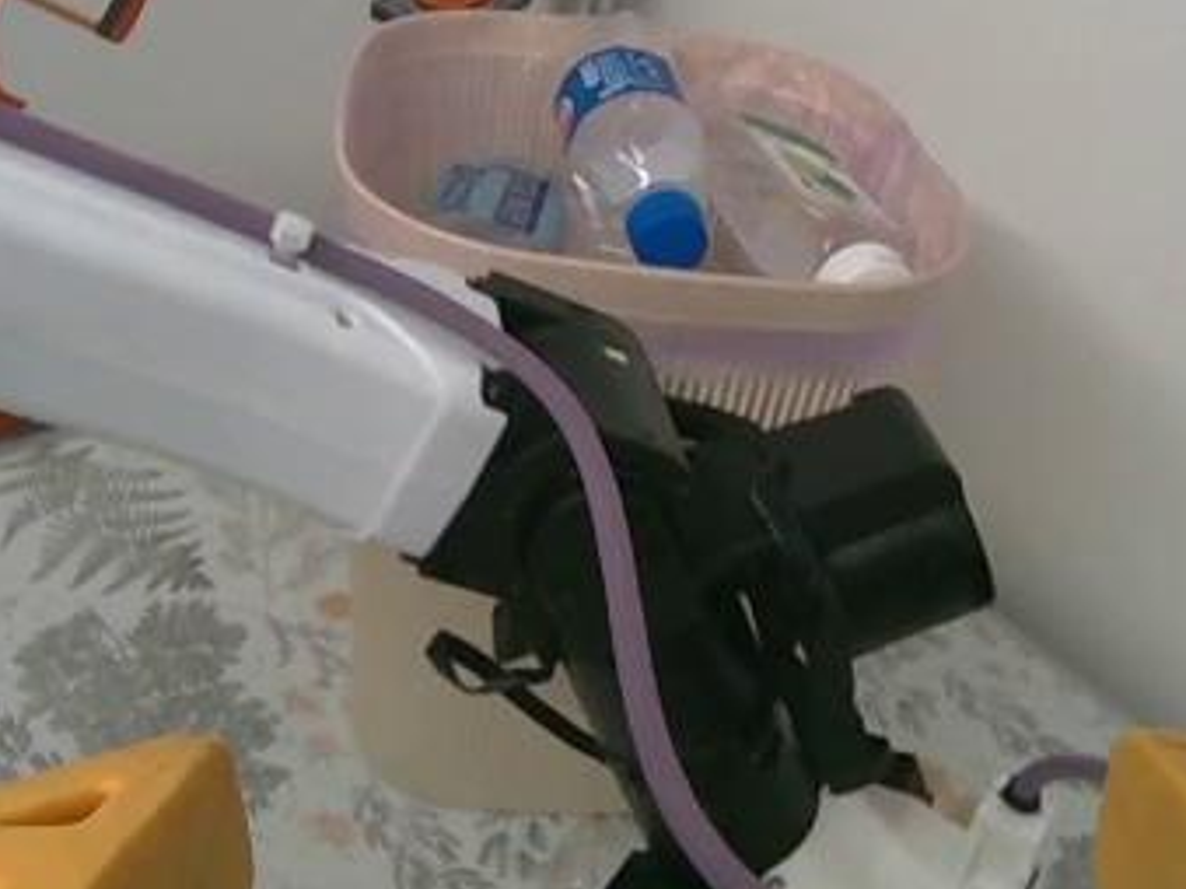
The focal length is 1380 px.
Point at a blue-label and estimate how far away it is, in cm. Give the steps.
Pixel: (610, 75)
Edge pixels: (557, 101), (671, 65)
Span in the image = sqrt((671 - 557)^2 + (101 - 65)^2) = 120 px
Physical span: about 5.1 cm
Depth = focal length * physical span / span in the image = 1380 * 5.1 / 120 = 58.6 cm
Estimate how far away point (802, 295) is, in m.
0.483
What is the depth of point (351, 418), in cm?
31.9
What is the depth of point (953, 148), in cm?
82.4
